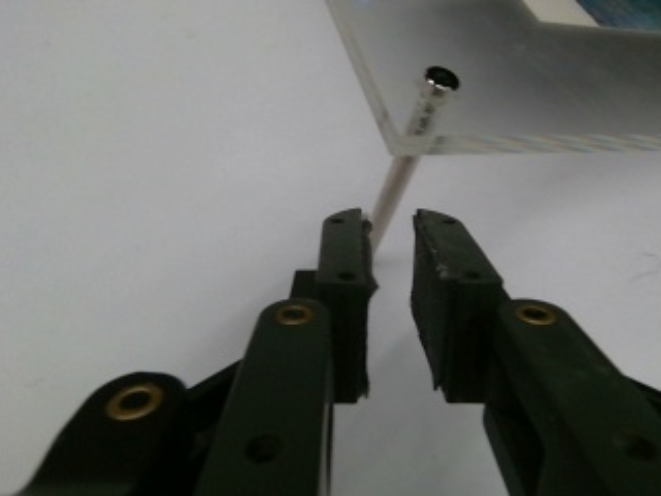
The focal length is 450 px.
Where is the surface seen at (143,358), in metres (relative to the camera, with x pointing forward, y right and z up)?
(0.130, -0.052, -0.031)

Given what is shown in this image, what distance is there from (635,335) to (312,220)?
110 mm

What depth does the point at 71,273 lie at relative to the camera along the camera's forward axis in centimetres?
14.5

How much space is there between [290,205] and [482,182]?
2.84 inches

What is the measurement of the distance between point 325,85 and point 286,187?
59 millimetres

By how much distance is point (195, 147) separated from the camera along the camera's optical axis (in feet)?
0.573

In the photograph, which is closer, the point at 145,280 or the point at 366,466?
the point at 366,466

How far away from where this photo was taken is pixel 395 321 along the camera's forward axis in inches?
5.33

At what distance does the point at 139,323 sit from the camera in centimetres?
13.6

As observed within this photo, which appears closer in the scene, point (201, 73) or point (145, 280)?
point (145, 280)

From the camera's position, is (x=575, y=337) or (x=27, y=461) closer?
(x=575, y=337)

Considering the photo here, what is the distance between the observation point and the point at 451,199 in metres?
0.161

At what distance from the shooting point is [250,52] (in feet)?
0.684

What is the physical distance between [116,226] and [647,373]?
0.174 meters

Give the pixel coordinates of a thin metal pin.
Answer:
(389, 197)

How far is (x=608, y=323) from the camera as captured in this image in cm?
13.5

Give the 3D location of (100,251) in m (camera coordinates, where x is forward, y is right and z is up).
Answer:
(0.149, -0.074, -0.001)

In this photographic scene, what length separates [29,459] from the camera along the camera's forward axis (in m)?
0.116
